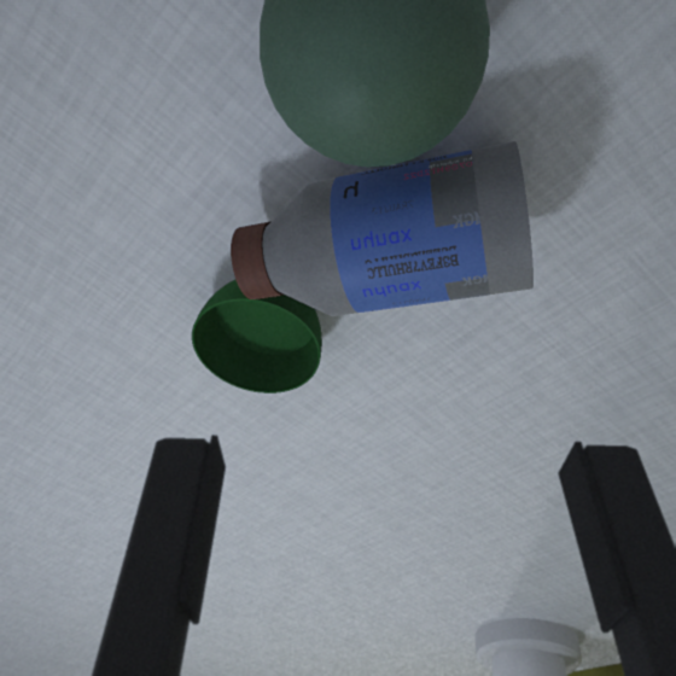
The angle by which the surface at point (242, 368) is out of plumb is 10°.
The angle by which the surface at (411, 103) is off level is 23°.
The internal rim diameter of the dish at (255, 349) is 2 in.
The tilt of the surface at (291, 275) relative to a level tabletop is 34°.
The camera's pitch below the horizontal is 46°.
